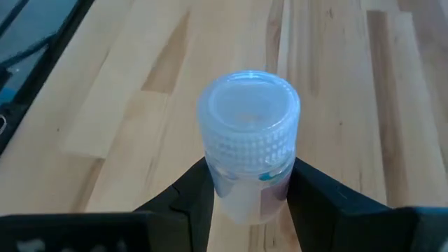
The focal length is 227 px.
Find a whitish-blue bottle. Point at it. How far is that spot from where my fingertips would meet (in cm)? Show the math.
Where the fingertips would meet: at (250, 165), depth ≈ 10.9 cm
Whitish-blue bottle: at (249, 146), depth ≈ 6.4 cm
Ahead = object depth - fingertip depth = 6.4 - 10.9 = -4.5 cm
Right of the fingertips ≈ -0.4 cm
Down from the fingertips ≈ -1.3 cm
Total distance = √(ahead² + right² + down²) = √((-4.5)² + (-0.4)² + (-1.3)²) = 4.7 cm
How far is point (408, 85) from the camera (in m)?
0.20
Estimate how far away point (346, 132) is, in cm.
18.6
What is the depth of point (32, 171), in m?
0.19
